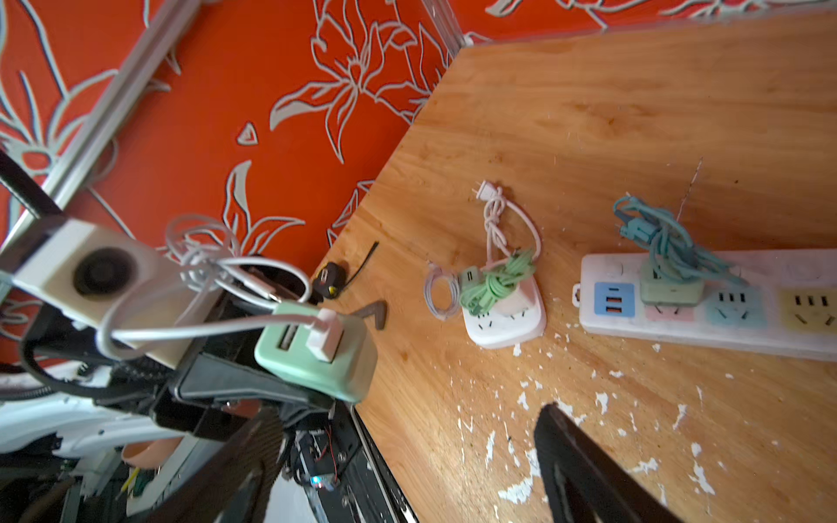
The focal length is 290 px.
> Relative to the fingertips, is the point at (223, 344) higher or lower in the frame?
Higher
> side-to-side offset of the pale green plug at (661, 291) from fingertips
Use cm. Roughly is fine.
Right by 22 centimetres
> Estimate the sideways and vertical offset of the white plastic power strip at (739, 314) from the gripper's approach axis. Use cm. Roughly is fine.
Right by 28 centimetres, then down by 7 centimetres
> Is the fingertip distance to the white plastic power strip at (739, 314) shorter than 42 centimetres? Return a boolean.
True
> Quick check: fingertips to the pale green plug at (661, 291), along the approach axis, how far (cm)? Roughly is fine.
15 centimetres
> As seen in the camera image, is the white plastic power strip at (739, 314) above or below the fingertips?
Above
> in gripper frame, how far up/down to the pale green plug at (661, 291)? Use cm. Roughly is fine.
Down by 6 centimetres
